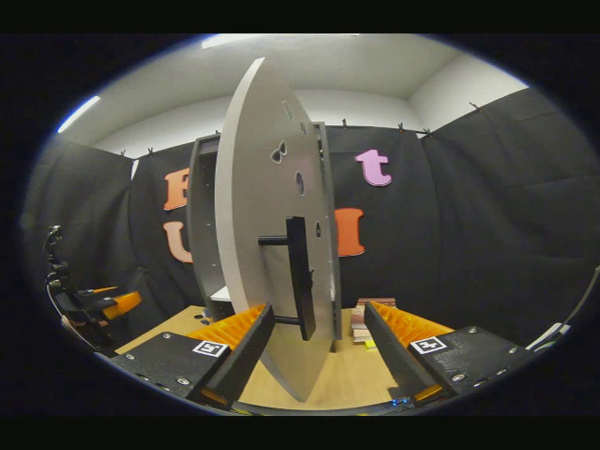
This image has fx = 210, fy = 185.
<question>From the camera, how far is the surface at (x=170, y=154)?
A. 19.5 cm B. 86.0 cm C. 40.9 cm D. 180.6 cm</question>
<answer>B. 86.0 cm</answer>
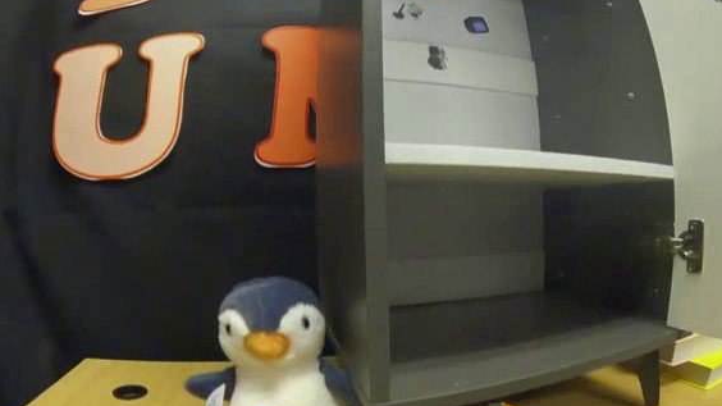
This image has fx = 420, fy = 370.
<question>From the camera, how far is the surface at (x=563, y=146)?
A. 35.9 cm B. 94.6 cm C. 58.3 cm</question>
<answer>C. 58.3 cm</answer>
